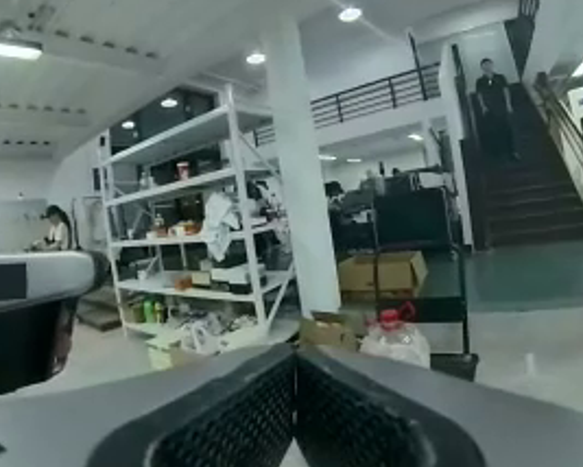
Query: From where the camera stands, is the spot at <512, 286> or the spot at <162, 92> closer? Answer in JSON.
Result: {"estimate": "spot at <512, 286>"}
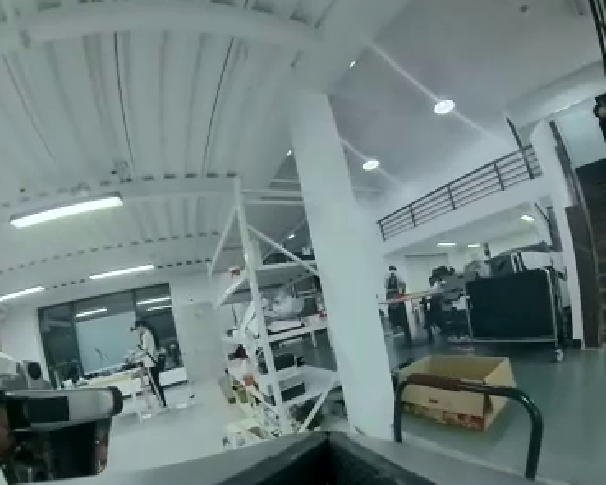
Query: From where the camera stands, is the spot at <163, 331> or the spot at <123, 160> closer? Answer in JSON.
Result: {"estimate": "spot at <123, 160>"}
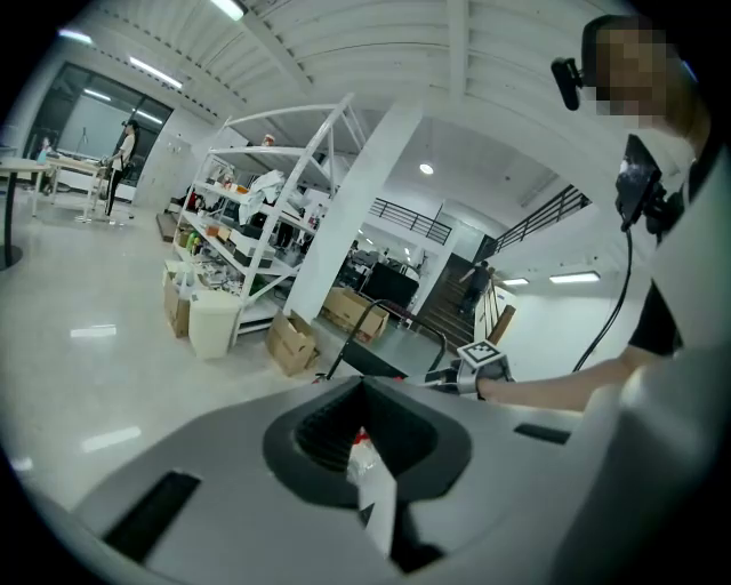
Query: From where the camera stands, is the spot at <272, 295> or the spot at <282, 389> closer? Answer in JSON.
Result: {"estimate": "spot at <282, 389>"}
